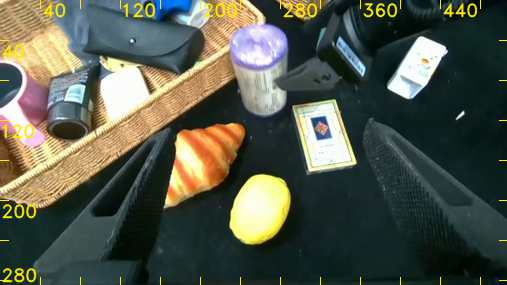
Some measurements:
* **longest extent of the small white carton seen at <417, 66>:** 3.5 inches
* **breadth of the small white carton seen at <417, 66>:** 1.8 inches
